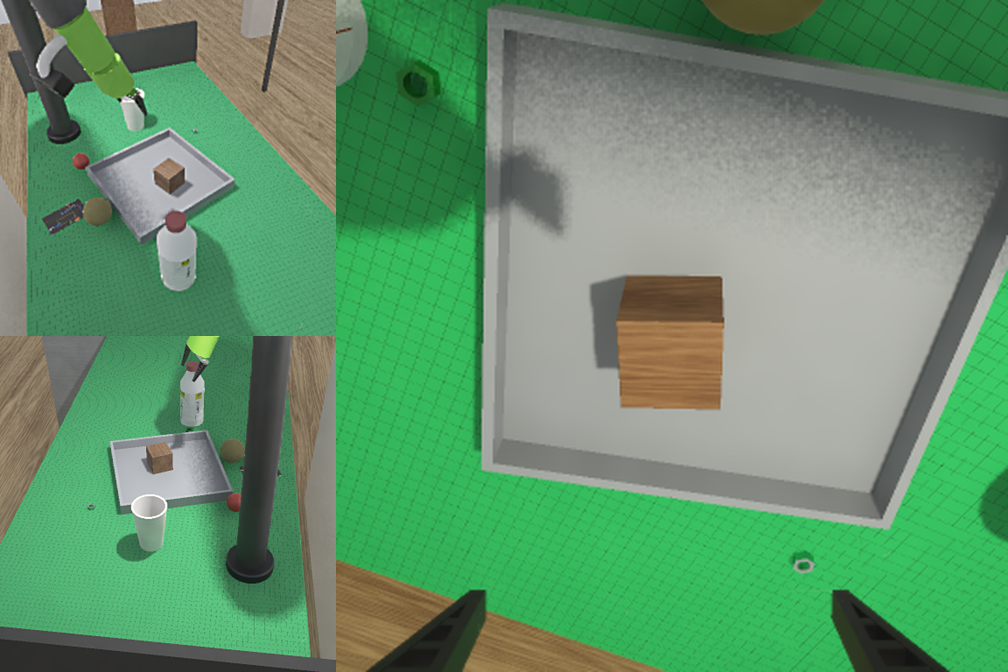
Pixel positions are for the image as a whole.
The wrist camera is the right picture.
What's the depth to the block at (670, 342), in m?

0.309

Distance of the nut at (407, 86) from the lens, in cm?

30.2

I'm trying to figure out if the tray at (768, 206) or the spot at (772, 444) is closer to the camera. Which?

tray at (768, 206)

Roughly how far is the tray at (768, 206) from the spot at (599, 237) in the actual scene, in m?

0.084

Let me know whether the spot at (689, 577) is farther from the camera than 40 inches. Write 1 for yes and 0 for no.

0

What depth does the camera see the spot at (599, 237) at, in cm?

33.7

